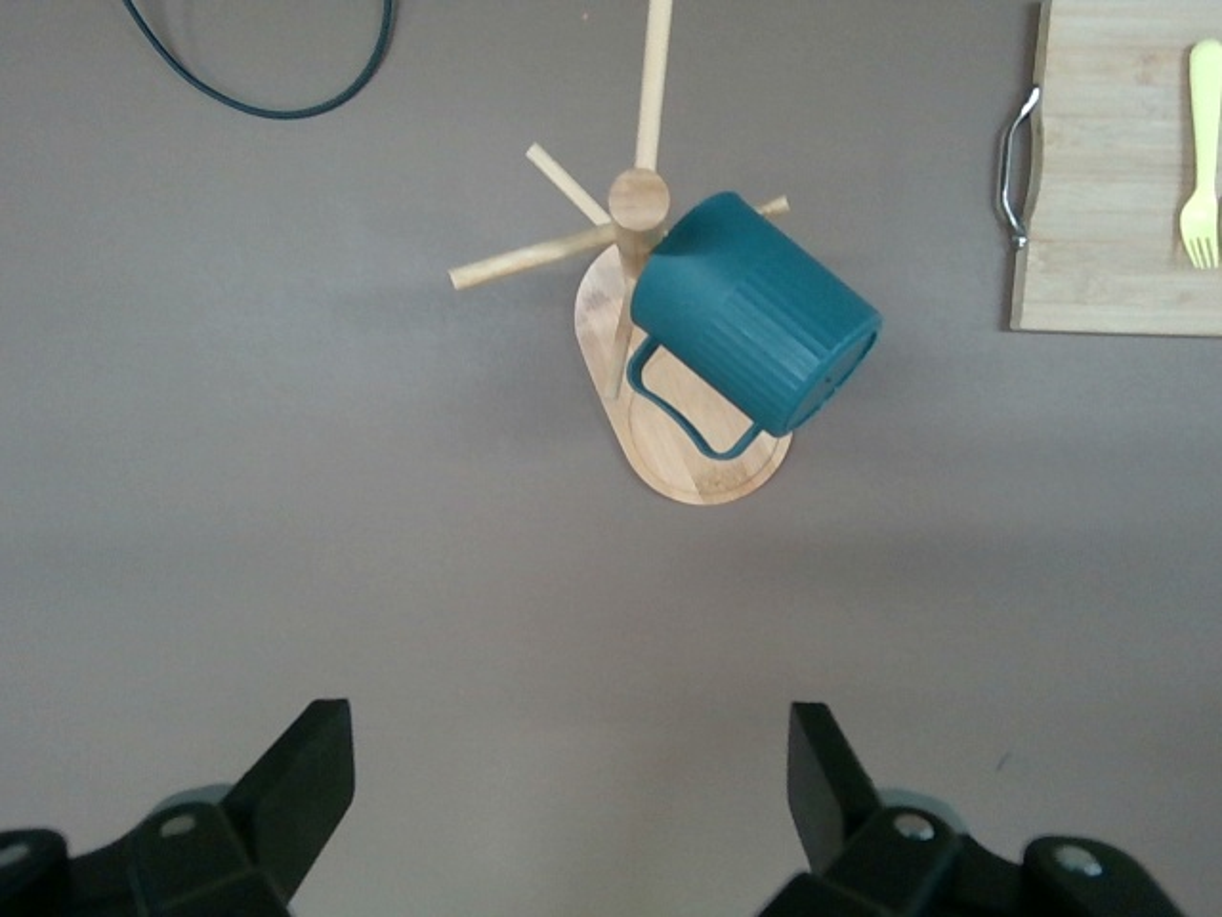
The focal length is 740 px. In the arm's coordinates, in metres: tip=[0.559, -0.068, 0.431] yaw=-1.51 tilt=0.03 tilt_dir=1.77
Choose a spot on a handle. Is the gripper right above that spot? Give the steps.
Handle: pixel (638, 381)
Spot straight below the gripper: (619, 494)
Error right in the image: about 0.017 m
Error up in the image: about 0.086 m
Image right, in the arm's axes = (cos(yaw), sin(yaw)) = (cos(-1.51), sin(-1.51)) = (0.061, -0.998)
Image up, in the arm's axes = (-sin(yaw), cos(yaw)) = (0.998, 0.061)
Move = error right * image right + error up * image up = 0.017 * (0.061, -0.998) + 0.086 * (0.998, 0.061) = (0.087, -0.012) m
Goal = tip + move = (0.559, -0.068) + (0.087, -0.012) = (0.646, -0.080) m
Distance to move = sqrt(0.087^2 + (-0.012)^2) = 0.088 m
Lined up (within 0.02 m)? 0.088 >= 0.02, so no
